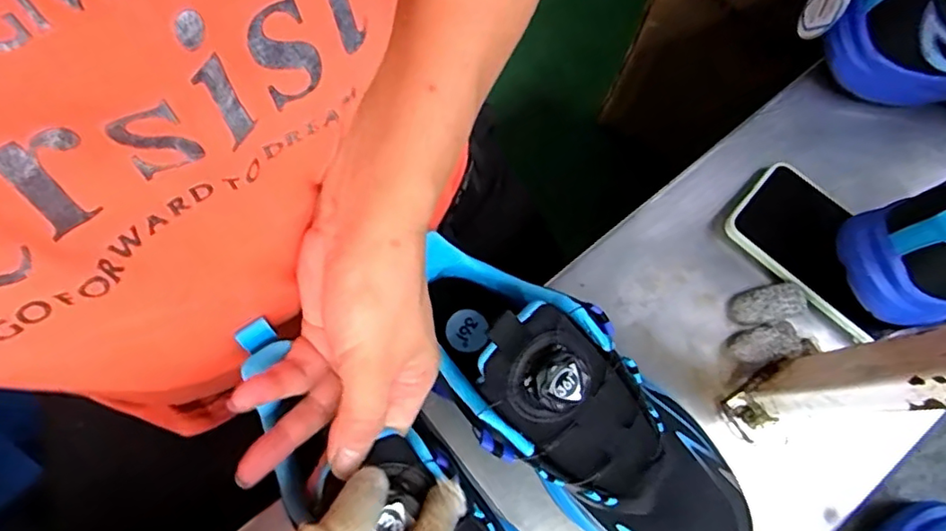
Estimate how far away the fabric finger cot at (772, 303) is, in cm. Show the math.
Opposite edges: (726, 312), (805, 296)
Real span ≈ 5.7 cm
Apparent span = √((805 - 726)² + (312 - 296)²) = 81 px
Focal length ≈ 590 px
Depth = focal length · real span / apparent span = 590 · 5.7 / 81 = 41.5 cm
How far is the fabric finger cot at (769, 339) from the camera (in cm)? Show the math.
Opposite edges: (727, 353), (799, 335)
Real span ≈ 5.0 cm
Apparent span = √((799 - 727)² + (353 - 335)²) = 74 px
Depth = focal length · real span / apparent span = 590 · 5.0 / 74 = 39.9 cm
